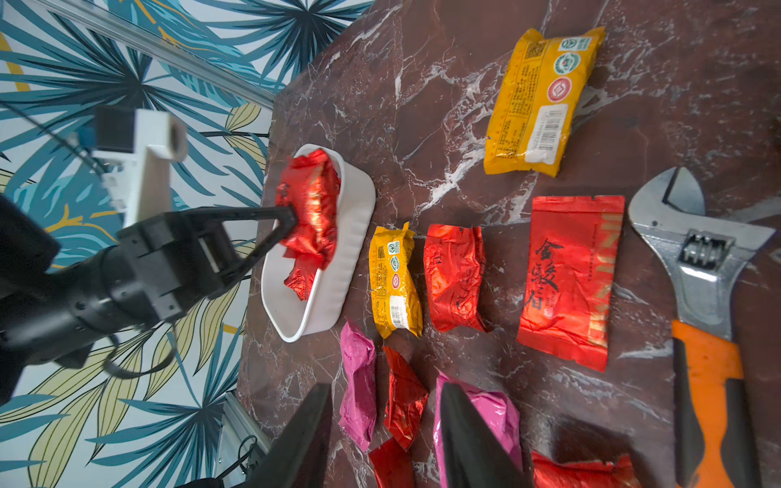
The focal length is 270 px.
Q1. Of the pink bag @ column 359, row 402 and the crinkled red tea bag @ column 408, row 395, which is nearer to your fingertips?
A1. crinkled red tea bag

Q2. Give me the in-plane correction for aiming the gripper at the orange handle. (in millimeters) Number only. Use signs: + is left and down.
A2. -165, 53

